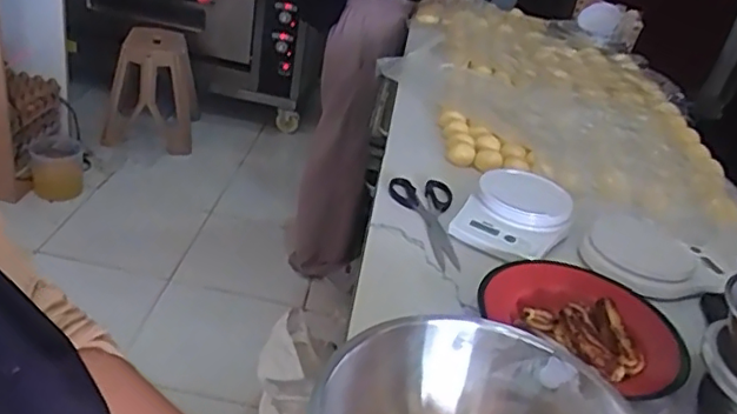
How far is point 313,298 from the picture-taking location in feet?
6.598

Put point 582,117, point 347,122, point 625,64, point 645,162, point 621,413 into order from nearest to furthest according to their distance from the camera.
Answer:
point 621,413 < point 645,162 < point 582,117 < point 625,64 < point 347,122

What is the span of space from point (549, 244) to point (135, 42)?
84.16 inches

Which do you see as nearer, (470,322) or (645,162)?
(470,322)

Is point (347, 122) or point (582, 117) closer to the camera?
point (582, 117)

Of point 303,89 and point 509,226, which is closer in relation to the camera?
point 509,226

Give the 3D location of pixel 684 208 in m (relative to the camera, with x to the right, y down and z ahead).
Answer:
(0.462, 0.003, 0.980)

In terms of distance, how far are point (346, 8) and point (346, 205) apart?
632 millimetres

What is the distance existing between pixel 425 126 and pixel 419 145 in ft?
0.156

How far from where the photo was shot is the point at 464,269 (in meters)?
0.802

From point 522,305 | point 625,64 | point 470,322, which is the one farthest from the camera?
point 625,64

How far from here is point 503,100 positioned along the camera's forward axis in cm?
120.1

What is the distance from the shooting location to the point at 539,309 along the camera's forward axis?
724 millimetres

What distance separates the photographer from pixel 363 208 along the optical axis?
2.029 m

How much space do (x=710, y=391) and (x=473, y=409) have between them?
24.1 cm

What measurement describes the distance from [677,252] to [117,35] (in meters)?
2.374

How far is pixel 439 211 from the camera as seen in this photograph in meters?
0.905

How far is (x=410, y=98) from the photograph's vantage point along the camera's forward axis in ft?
4.152

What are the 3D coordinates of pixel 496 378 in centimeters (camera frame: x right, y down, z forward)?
(10.7, 14.3, 55.8)

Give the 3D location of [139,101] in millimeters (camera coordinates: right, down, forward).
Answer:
(-883, -406, 2581)

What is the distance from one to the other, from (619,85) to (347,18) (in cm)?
71.7

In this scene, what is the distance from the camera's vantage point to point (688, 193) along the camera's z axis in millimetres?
1025

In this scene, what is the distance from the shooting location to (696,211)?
38.10 inches
